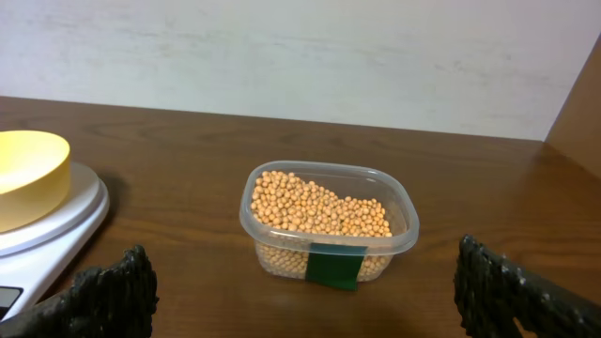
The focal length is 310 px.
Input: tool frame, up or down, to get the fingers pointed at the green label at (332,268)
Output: down
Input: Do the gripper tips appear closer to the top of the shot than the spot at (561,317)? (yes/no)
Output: yes
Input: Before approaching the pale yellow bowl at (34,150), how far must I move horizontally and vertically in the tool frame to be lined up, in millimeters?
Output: left 271 mm and down 41 mm
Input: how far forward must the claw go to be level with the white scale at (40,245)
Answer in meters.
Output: about 0.141 m
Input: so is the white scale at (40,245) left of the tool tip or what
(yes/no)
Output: yes
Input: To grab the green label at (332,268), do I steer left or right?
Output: right
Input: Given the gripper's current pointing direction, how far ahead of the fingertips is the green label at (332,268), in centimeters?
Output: about 13.6 cm
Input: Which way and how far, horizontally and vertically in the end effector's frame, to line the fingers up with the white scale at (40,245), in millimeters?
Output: left 229 mm and down 103 mm
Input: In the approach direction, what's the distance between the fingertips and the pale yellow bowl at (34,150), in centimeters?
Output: about 21.4 cm
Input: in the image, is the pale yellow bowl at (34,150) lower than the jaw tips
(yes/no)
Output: no
